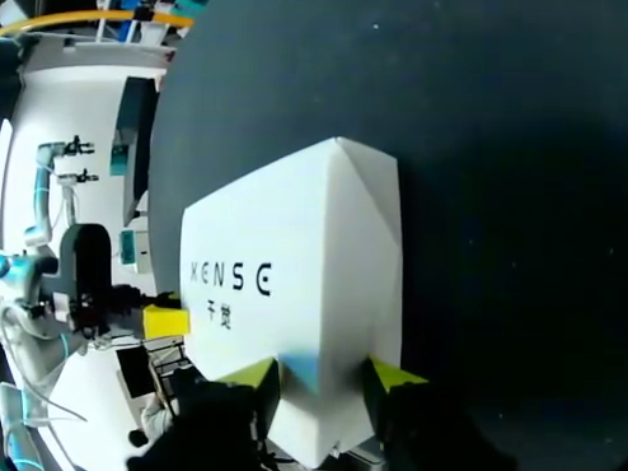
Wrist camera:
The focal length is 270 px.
depth to the spot at pixel [279, 293] - 108 mm.
the spot at pixel [200, 102] distance from lens - 331 mm.
measured distance the spot at pixel [121, 148] to the spot at pixel [279, 293] - 2300 mm.
camera depth of the spot at pixel [423, 102] - 109 mm.
Euclidean distance the spot at pixel [233, 327] to the spot at pixel [323, 335] - 69 mm.
